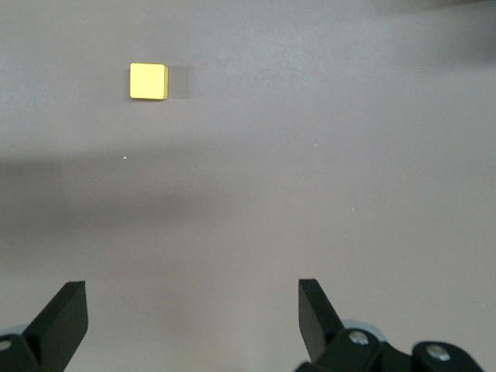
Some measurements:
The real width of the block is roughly 2.3 inches.
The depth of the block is 20.6 inches.
